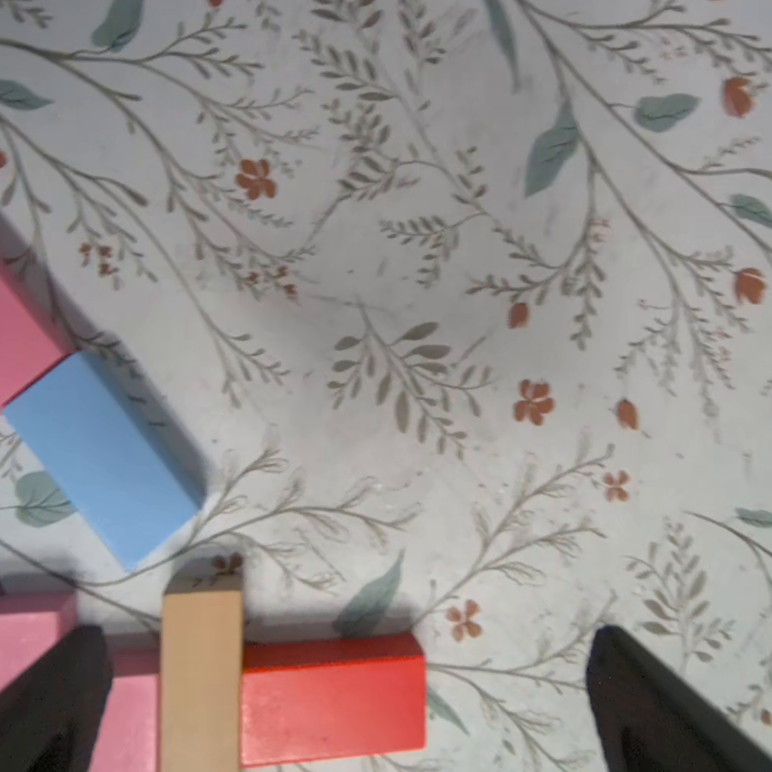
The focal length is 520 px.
line length the tan block at 200,696 to the pink block at 7,640: 5.9 cm
real length of the red block at 334,699: 6.0 cm
